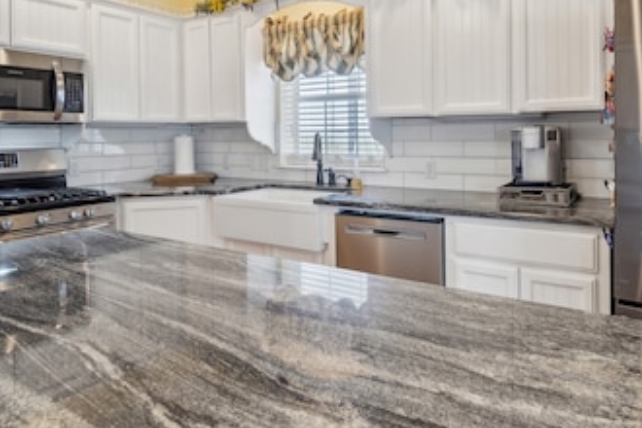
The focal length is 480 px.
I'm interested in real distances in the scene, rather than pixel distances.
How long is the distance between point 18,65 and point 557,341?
10.6 feet

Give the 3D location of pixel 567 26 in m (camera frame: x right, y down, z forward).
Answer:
(1.21, -0.92, 2.08)

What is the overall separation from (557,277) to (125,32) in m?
3.19

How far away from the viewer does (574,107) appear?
2137mm

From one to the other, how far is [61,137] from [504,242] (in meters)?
2.99

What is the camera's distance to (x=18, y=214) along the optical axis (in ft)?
9.14

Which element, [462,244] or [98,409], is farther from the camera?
[462,244]

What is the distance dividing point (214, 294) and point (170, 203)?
231cm

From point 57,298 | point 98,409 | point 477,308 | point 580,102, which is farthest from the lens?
point 580,102

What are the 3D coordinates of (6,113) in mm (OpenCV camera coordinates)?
(-1747, -605, 2948)

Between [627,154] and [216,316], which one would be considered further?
[627,154]

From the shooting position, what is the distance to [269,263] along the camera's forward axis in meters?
1.39

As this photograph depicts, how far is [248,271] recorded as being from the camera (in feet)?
4.35

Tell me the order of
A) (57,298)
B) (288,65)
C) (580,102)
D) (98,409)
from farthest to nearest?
(288,65) → (580,102) → (57,298) → (98,409)

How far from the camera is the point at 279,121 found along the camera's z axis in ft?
12.5

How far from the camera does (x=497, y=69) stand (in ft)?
7.68

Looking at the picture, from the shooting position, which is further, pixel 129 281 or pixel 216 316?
pixel 129 281

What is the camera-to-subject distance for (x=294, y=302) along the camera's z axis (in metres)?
1.08

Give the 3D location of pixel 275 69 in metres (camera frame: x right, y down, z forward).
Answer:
(-0.32, -1.09, 3.48)

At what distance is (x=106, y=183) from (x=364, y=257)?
85.9 inches

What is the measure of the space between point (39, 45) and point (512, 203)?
2.90 metres

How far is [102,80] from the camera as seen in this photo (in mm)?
3371

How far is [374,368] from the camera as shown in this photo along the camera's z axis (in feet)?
2.54
